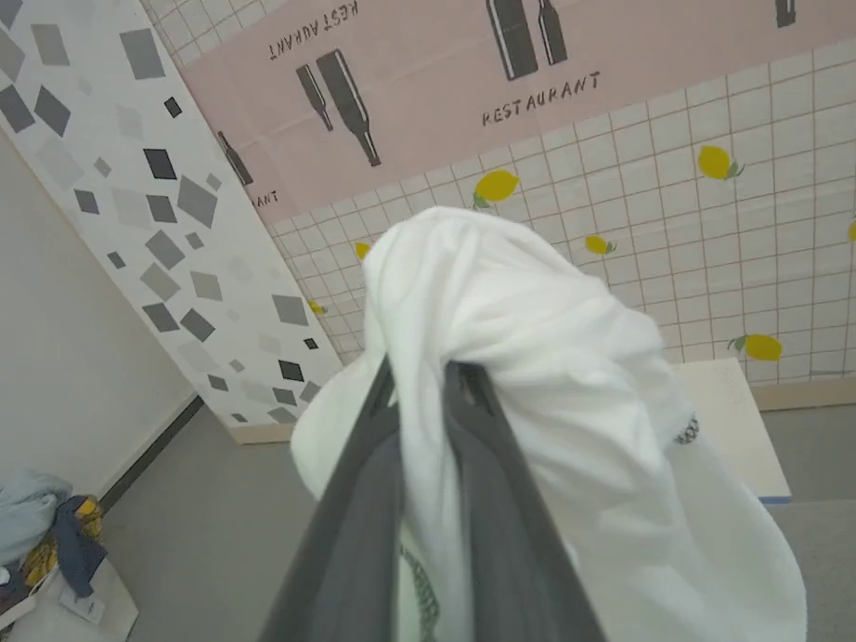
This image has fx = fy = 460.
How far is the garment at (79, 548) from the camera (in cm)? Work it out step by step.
Real span ≈ 20.1 cm
Edges: (70, 499), (89, 595)
Span in pixels = sqrt((89 - 70)^2 + (595 - 499)^2) = 98 px
Depth = focal length * real span / span in pixels = 460 * 20.1 / 98 = 94.3 cm
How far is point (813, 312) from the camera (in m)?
0.711
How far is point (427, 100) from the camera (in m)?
0.701
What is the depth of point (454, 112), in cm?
70.0
